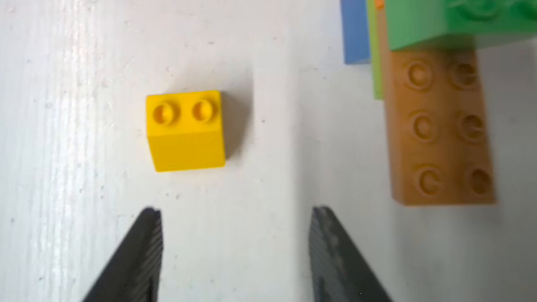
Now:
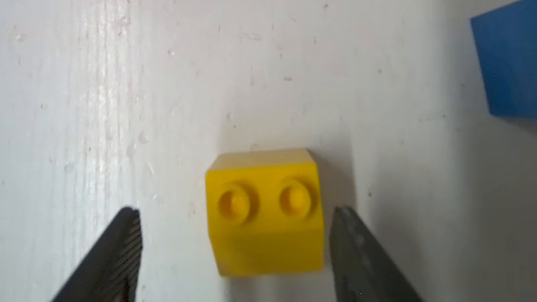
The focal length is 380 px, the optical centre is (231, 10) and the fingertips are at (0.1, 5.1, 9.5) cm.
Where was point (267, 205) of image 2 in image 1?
[185, 114]
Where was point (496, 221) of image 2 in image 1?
[345, 137]
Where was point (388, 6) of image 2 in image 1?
out of view
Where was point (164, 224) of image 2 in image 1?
[119, 143]
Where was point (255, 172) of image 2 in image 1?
[179, 95]
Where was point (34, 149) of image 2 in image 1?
[21, 92]
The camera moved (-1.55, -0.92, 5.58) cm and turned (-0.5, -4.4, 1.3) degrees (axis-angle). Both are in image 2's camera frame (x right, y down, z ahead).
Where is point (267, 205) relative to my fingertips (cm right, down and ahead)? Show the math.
Same point in image 1: (185, 114)
Lens distortion: small
Corrected for the turn = (185, 114) rotated by (0.5, 4.4, -1.3) degrees = (217, 111)
Shift in y = 111 - 205 = -94 px
Pixels from centre = 111 - 10 = 101 px
Depth = (focal length * move down - pixels from centre * move ahead) / shift = (380 * (-0.92) - 101 * 5.58) / (-94) = (-349.6 - 563.58) / (-94) = -913.18 / (-94) = 9.7 cm
Right of the camera: about 0.9 cm
Down from the camera: about 4.7 cm
Offset = (right, down, depth) - fingertips = (0.9, 4.7, 9.7) - (0.1, 5.1, 9.5) = (0.8, -0.4, 0.2) cm
Between the fingers? yes
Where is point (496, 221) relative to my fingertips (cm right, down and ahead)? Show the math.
Same point in image 1: (345, 137)
Lens distortion: small
Corrected for the turn = (345, 137) rotated by (0.5, 4.4, -1.3) degrees = (380, 134)
Shift in x = 380 - 496 = -116 px
Pixels from centre = 380 - 231 = 149 px
Depth = (focal length * move right - pixels from centre * move ahead) / shift = (380 * (-1.55) - 149 * 5.58) / (-116) = (-589 - 831.42) / (-116) = -1420.42 / (-116) = 12.2 cm
Right of the camera: about 8.5 cm
Down from the camera: about 6.3 cm
Offset = (right, down, depth) - fingertips = (8.5, 6.3, 12.2) - (0.1, 5.1, 9.5) = (8.4, 1.2, 2.7) cm
Between the fingers? no
